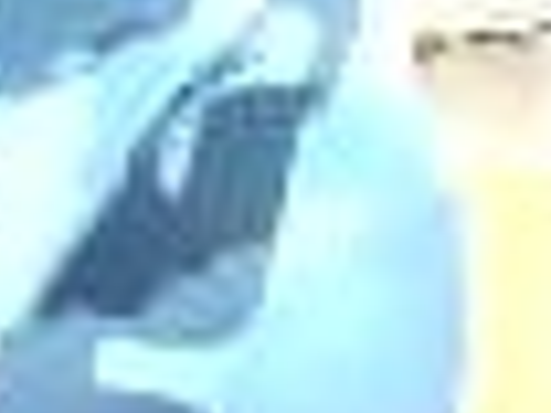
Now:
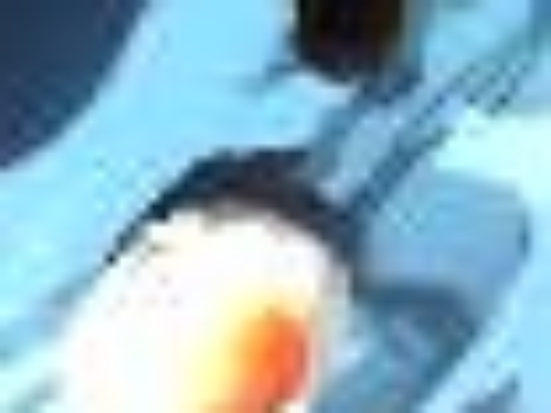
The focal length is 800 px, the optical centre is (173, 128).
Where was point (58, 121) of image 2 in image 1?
out of view
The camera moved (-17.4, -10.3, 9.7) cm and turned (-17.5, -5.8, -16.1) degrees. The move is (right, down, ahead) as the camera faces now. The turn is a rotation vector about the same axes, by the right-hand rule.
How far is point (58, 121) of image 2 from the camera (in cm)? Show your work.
Same point in image 1: out of view, so can't triangulate
Depth by eye ≈ 30.0 cm
